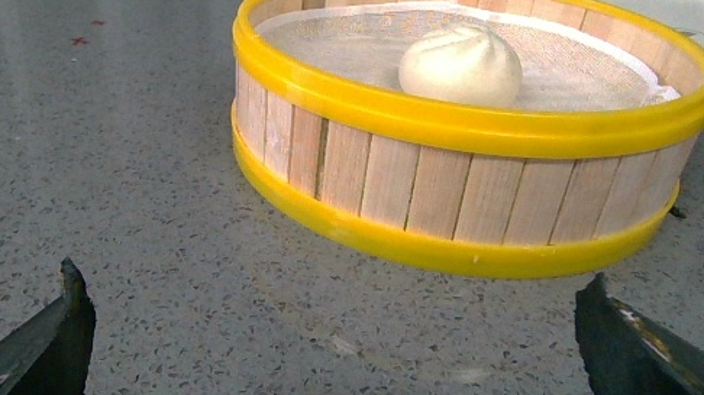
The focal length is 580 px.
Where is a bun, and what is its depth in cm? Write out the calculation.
Location: (462, 67)
Edges: (402, 58), (520, 69)
Size in pixels = sqrt((520 - 402)**2 + (69 - 58)**2) = 119 px
True size ~ 5.5 cm
Distance = focal length * true size / size in pixels = 580 * 5.5 / 119 = 26.8 cm
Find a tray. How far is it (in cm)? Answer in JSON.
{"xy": [684, 3], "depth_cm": 63.4}
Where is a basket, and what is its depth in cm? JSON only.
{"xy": [452, 194], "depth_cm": 20.3}
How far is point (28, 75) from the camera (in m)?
0.370
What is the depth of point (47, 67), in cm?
38.4
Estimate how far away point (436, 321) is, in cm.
19.9
